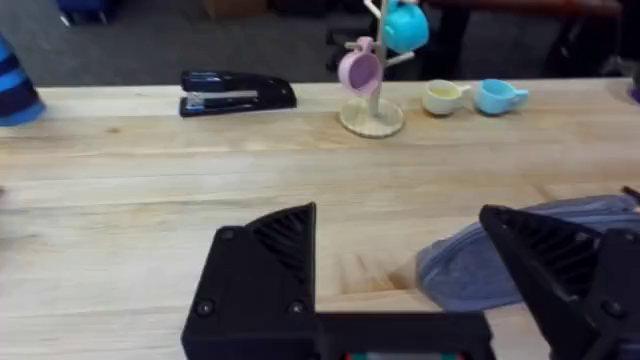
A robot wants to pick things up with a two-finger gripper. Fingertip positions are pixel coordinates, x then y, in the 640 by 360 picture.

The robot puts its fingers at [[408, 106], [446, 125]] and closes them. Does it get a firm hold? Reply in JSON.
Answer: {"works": false, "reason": "slips"}

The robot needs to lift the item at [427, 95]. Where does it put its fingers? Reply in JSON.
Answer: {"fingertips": [[414, 98], [465, 111]]}

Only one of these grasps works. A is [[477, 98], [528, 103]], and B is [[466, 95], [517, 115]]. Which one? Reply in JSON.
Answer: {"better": "B", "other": "finger_hits_object"}

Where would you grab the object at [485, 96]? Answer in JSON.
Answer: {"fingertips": [[470, 95], [525, 112]]}

